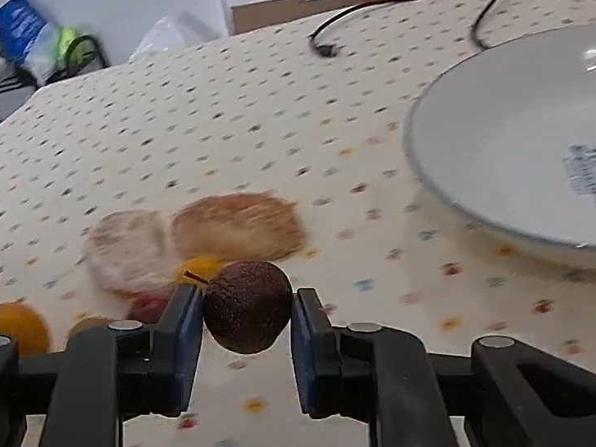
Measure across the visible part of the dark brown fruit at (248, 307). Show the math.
Physical size ≈ 2.2 cm
Edges: (248, 262), (248, 354)
Size in the image = 354 - 262 = 92 px
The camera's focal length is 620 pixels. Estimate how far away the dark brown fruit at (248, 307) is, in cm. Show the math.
Distance from the camera = focal length · physical size / size in the image = 620 · 2.2 / 92 = 14.8 cm
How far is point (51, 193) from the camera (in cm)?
43.5
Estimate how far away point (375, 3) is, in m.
0.572
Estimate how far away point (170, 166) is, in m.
0.412
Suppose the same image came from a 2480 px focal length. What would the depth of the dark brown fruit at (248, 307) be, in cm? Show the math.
Distance from the camera = focal length · physical size / size in the image = 2480 · 2.2 / 92 = 59.3 cm
